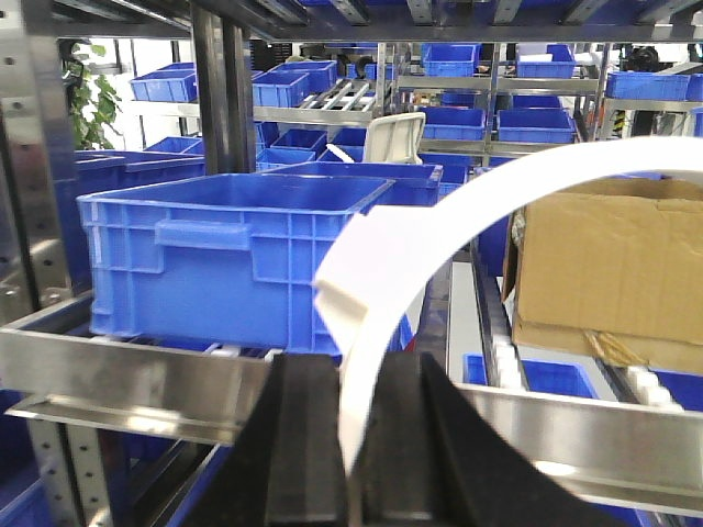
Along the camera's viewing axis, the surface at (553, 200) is 58.8 centimeters out.
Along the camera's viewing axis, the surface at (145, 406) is 57.2 centimeters out.
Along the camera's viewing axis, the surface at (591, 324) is 60.2 centimeters out.
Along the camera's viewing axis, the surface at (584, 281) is 59.5 centimeters out.
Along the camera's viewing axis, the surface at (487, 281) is 89.3 centimeters out.
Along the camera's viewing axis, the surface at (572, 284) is 60.0 centimeters out.
